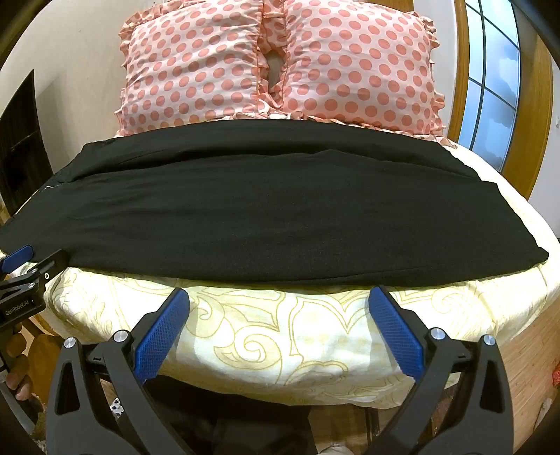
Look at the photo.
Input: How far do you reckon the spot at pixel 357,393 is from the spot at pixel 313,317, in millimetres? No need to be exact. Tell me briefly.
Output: About 56 millimetres apart.
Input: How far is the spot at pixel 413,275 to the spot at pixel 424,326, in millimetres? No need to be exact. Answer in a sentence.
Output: It comes to 57 millimetres.
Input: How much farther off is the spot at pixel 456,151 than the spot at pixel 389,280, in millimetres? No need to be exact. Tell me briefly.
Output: About 249 millimetres further away.
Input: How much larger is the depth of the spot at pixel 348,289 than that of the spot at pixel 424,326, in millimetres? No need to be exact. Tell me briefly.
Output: by 51 millimetres
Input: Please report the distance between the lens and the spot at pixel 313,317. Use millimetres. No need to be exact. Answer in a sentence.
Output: That's 105 millimetres.
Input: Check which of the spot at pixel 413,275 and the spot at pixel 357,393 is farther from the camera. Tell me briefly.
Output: The spot at pixel 413,275.
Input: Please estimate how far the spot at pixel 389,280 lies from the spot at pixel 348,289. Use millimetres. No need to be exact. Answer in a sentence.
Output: The distance is about 28 millimetres.
